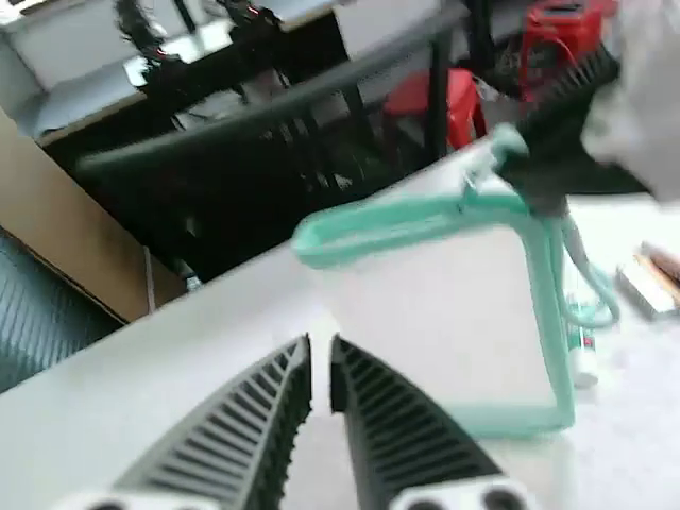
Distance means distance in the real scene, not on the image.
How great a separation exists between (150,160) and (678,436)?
55.7 centimetres

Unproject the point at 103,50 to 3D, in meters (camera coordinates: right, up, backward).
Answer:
(-0.906, 0.788, -1.840)

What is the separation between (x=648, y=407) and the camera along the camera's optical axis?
33.1 centimetres

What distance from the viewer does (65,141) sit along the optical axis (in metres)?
1.432

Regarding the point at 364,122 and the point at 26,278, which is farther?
the point at 26,278

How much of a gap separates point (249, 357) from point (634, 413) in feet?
1.103

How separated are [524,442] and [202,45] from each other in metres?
1.229

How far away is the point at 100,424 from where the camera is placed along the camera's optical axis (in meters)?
0.493

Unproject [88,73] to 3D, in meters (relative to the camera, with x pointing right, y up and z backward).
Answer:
(-0.950, 0.690, -1.816)

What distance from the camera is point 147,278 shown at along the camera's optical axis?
4.837ft

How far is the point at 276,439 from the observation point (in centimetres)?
9.7

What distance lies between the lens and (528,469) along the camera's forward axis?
327mm

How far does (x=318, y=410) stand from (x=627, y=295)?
27.7 centimetres

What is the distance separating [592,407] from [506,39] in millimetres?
2118

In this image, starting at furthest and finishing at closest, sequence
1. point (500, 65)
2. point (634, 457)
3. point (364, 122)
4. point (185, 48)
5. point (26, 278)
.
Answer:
point (500, 65) → point (185, 48) → point (26, 278) → point (364, 122) → point (634, 457)

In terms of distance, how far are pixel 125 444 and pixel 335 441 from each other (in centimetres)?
21.6

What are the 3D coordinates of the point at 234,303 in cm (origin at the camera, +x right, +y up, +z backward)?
(-12.4, -5.4, -55.8)

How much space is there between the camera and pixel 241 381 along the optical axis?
0.107 meters

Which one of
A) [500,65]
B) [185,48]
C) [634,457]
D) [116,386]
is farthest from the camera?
[500,65]

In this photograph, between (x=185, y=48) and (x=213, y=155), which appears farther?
(x=185, y=48)

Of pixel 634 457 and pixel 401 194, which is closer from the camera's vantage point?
pixel 634 457

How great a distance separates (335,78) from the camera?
56.0 centimetres

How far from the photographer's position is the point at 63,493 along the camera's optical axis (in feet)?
1.464
